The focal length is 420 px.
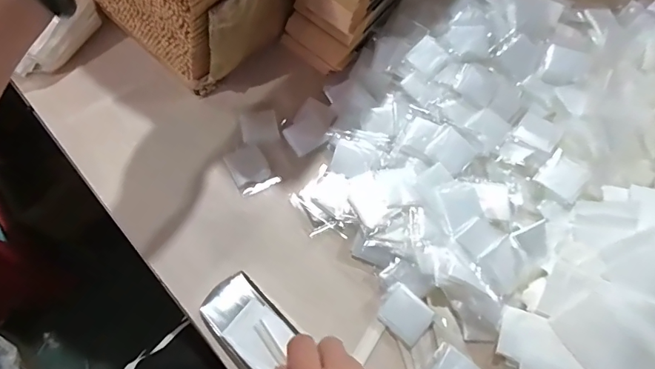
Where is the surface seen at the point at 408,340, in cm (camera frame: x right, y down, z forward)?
(6.9, 13.7, 40.3)

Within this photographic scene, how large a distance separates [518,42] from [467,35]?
0.183ft

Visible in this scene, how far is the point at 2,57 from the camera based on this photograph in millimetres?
223

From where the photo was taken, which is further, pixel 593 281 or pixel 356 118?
pixel 356 118

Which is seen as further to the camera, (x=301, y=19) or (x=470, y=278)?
(x=301, y=19)

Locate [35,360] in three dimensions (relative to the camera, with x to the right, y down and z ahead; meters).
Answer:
(-0.638, 0.387, 0.873)

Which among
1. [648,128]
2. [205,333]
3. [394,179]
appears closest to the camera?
[205,333]

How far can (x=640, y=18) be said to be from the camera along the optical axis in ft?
1.760

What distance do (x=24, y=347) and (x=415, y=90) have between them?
0.953 meters

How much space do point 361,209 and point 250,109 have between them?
0.169 metres

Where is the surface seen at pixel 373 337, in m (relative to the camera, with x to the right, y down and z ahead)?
(0.038, 0.137, 0.405)

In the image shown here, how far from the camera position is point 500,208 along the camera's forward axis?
0.435 meters

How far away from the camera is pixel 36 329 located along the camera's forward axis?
2.829 feet

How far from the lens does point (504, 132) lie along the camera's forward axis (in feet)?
1.541

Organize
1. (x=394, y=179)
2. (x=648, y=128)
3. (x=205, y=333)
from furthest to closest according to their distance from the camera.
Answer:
(x=648, y=128)
(x=394, y=179)
(x=205, y=333)

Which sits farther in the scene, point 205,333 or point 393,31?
point 393,31

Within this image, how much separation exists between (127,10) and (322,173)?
0.900ft

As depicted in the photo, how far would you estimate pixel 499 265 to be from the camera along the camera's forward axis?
1.359 feet

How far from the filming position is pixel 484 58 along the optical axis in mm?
487

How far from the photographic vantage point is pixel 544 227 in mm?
435

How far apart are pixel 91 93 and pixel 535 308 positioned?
1.656 feet

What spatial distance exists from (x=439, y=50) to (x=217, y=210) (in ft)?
0.969

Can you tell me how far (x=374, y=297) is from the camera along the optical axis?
0.417m
